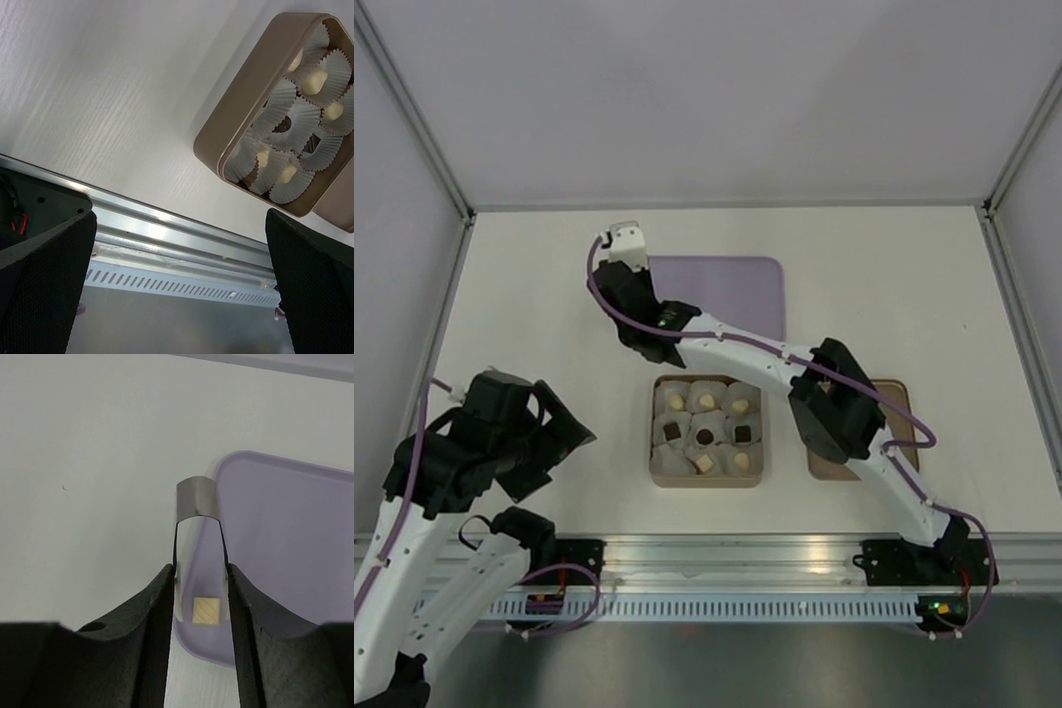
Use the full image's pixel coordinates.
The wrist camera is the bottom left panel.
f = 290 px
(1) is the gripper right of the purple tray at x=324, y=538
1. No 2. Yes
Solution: 1. No
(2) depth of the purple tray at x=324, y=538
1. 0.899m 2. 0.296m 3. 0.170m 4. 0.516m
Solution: 2. 0.296m
